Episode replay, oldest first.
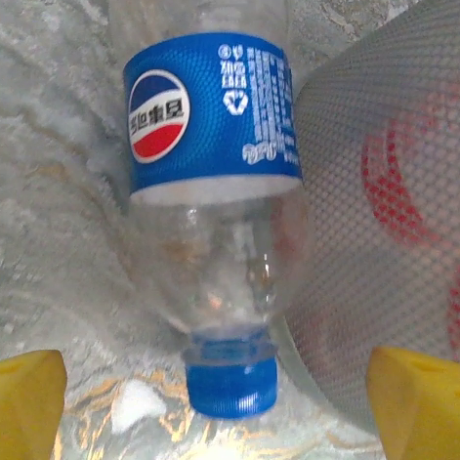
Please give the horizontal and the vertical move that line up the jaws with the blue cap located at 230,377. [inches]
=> 0.2 inches right, then 0.6 inches down
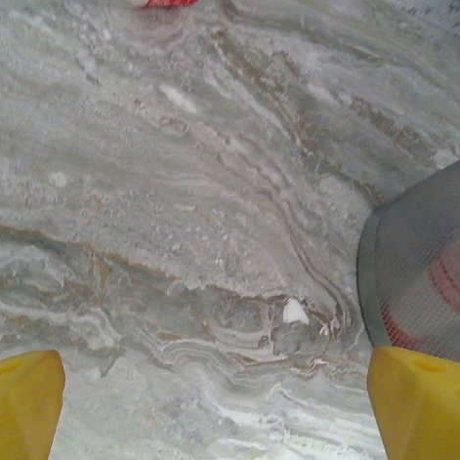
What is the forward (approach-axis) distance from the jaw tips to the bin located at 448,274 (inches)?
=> 5.5 inches
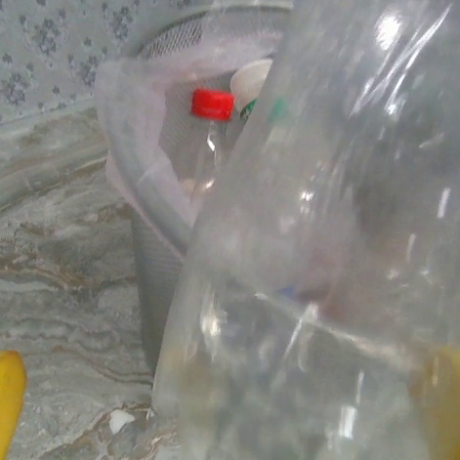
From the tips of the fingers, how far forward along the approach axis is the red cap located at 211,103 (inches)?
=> 8.2 inches
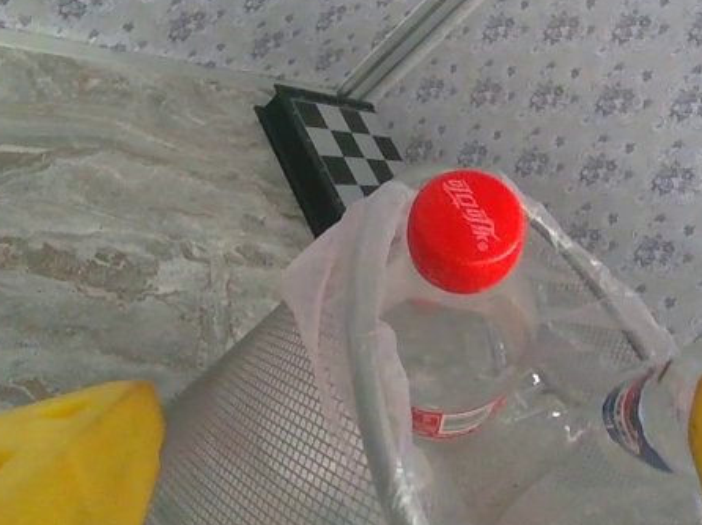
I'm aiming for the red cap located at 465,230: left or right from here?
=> right
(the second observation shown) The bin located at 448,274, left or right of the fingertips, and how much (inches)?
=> 6.0 inches right
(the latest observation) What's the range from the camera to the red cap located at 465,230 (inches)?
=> 5.9 inches
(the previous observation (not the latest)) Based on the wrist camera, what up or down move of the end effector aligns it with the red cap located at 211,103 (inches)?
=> 1.3 inches up
